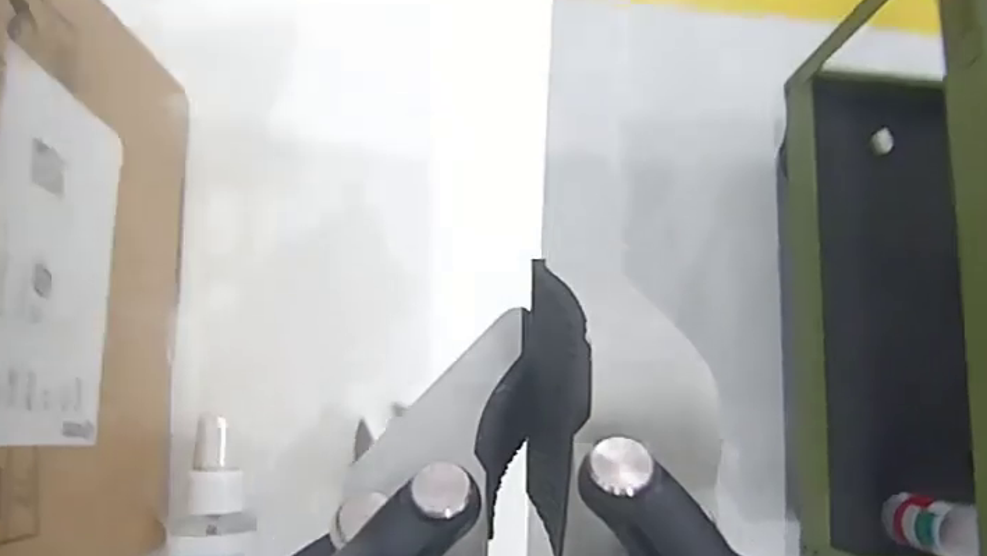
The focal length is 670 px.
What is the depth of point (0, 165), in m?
0.21
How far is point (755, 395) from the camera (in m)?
0.96
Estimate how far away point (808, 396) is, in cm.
84.8
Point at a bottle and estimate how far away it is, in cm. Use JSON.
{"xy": [208, 555], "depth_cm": 29.9}
